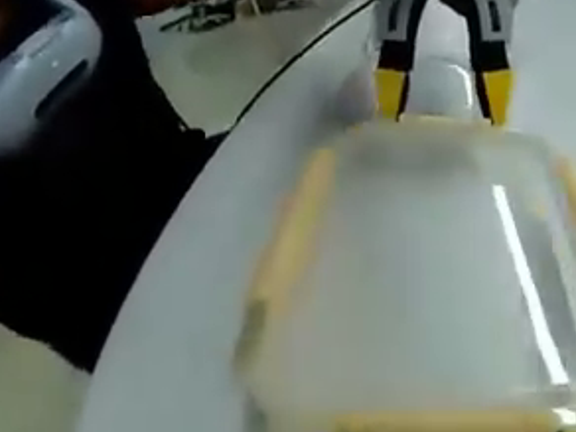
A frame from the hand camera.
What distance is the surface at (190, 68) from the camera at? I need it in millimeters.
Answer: About 3978mm
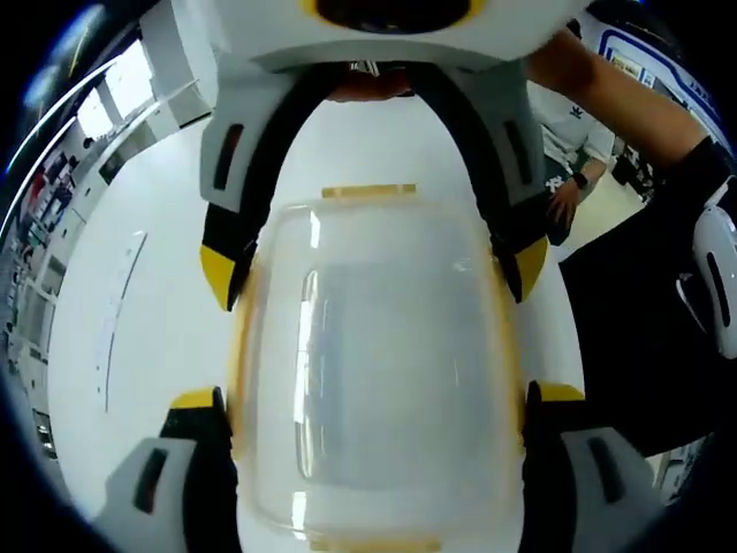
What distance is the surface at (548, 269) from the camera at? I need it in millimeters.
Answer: About 219mm
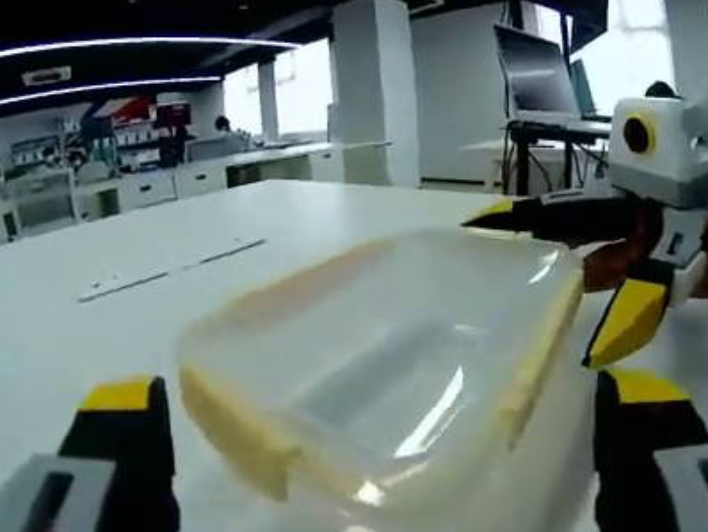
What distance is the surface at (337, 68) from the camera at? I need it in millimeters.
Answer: About 4276mm
